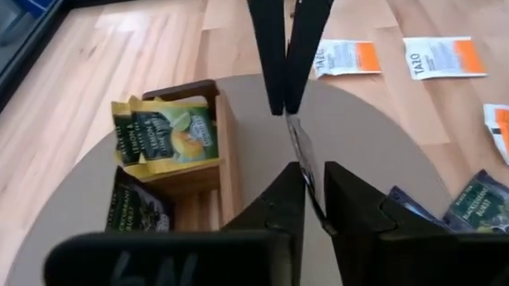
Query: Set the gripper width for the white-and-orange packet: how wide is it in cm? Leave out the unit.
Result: 8.5
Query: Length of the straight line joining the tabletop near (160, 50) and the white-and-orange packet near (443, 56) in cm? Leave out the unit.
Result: 37.5
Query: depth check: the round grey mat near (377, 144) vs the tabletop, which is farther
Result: tabletop
